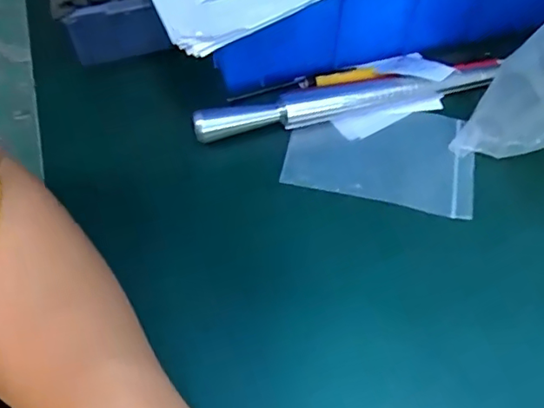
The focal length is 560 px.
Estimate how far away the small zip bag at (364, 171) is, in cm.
38.0
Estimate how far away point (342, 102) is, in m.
0.379
